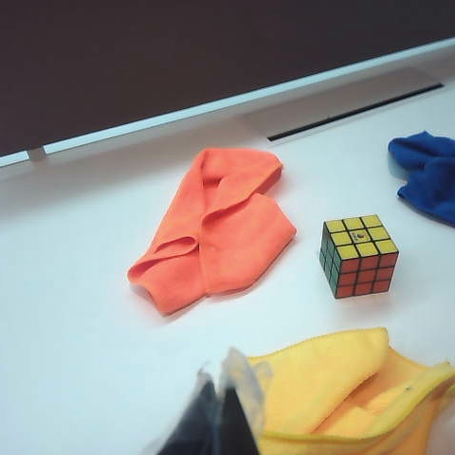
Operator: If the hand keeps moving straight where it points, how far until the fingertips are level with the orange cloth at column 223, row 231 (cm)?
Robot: 36.5
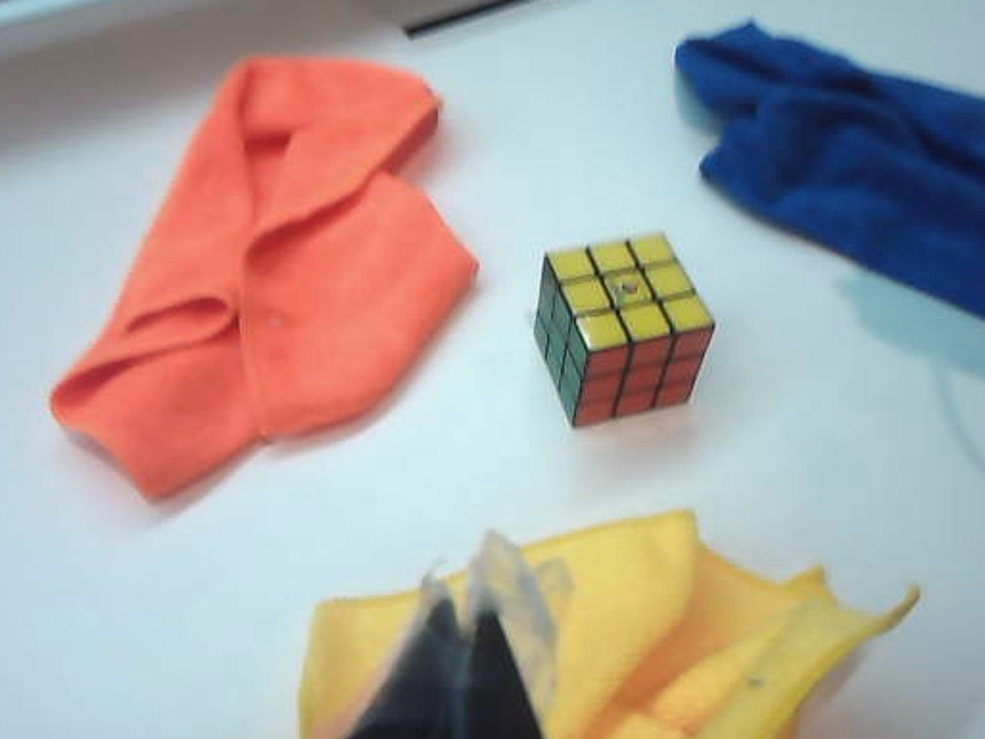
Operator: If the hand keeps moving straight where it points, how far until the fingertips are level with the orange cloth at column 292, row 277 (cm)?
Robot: 29.4
